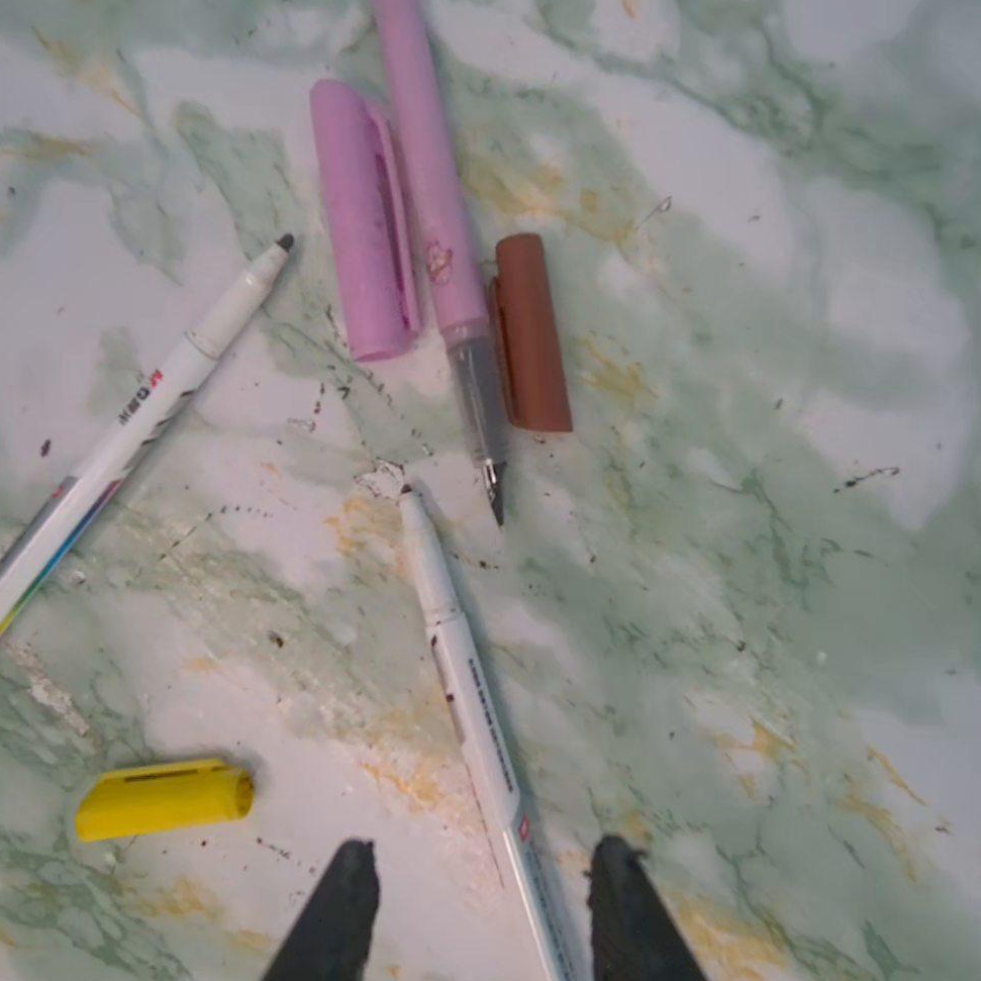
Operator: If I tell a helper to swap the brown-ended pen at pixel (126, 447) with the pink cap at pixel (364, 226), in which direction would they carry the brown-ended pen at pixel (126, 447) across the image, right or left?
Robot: right
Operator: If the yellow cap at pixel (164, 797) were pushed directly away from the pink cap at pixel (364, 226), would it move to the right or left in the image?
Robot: left
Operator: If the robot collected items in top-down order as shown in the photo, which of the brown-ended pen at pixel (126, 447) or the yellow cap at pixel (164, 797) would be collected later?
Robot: the yellow cap
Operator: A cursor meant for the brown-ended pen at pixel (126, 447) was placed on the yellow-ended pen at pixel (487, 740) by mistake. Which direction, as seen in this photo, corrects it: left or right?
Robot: left
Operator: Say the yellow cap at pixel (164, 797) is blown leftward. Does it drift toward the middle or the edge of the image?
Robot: the edge
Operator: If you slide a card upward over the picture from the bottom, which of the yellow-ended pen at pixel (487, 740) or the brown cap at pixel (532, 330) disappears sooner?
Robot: the yellow-ended pen
